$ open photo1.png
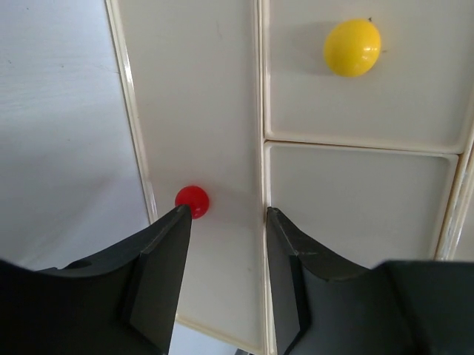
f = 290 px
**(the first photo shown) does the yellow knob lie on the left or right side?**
Right

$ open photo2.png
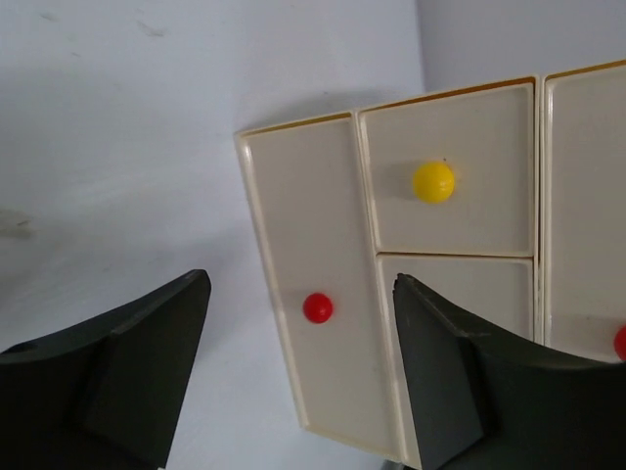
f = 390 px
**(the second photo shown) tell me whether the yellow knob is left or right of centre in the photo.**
Right

